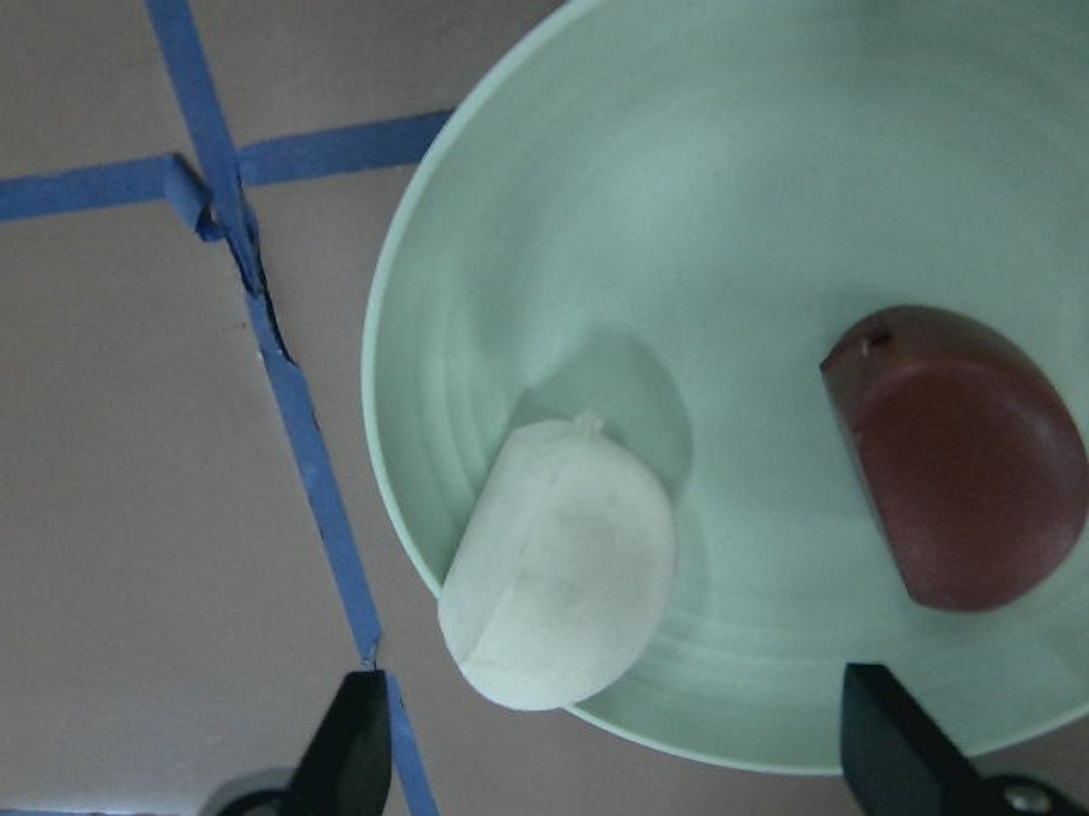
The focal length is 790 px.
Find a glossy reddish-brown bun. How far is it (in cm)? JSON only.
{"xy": [960, 461], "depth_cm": 14.7}
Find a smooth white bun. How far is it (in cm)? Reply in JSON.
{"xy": [562, 572], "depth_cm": 16.6}
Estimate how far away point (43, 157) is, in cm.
18.8
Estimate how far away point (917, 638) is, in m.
0.207
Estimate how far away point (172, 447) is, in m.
0.223
